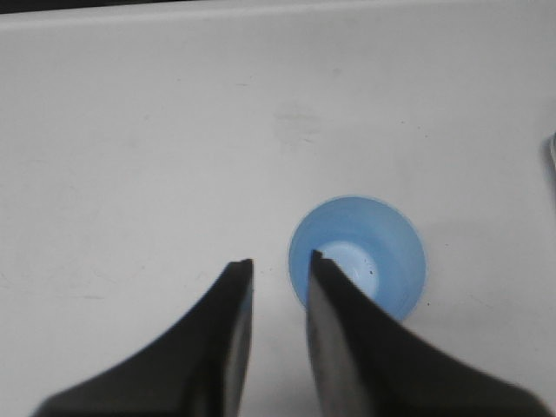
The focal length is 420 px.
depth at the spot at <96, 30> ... 38.2cm
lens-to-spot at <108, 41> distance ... 37.8cm
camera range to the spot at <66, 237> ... 32.5cm
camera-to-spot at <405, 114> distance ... 34.7cm
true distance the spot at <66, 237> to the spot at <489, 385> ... 32.5cm
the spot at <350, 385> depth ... 7.6cm
